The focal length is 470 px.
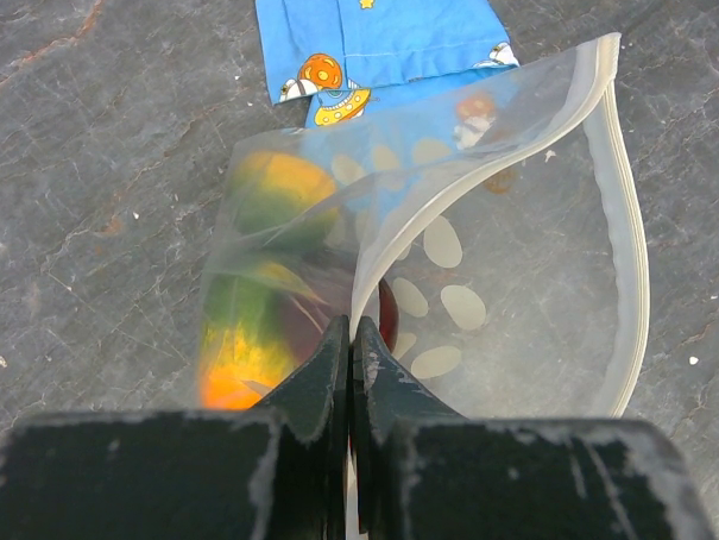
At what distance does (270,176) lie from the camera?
33.9cm

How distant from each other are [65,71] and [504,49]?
0.344m

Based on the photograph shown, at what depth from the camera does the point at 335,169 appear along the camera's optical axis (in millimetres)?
338

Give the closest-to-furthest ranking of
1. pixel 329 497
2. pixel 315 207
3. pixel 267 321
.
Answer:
1. pixel 329 497
2. pixel 267 321
3. pixel 315 207

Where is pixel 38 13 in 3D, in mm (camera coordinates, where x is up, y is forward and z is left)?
(201, 358, 252)

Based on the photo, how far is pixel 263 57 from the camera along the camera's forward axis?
1.201ft

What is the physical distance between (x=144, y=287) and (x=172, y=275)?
0.075 ft

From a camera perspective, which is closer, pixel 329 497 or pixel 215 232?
pixel 329 497

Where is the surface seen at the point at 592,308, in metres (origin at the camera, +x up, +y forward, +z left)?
(-0.031, 0.370, -0.187)

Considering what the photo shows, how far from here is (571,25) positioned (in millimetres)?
387

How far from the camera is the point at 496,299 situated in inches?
14.38

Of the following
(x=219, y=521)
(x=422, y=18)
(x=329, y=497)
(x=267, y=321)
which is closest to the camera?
(x=219, y=521)

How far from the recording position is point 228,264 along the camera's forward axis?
1.094 feet

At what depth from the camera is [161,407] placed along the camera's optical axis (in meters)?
0.343

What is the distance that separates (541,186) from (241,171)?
0.783ft

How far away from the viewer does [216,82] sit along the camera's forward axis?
14.29 inches

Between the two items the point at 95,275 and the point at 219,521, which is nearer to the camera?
the point at 219,521

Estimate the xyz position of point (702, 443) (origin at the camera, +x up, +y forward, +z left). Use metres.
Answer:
(-0.138, 0.368, -0.274)

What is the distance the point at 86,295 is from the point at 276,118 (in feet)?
0.648

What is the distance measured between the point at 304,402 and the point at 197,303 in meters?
0.290

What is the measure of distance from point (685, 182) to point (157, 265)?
433 millimetres

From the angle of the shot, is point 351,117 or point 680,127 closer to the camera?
point 351,117

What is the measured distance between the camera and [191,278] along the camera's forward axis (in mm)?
351
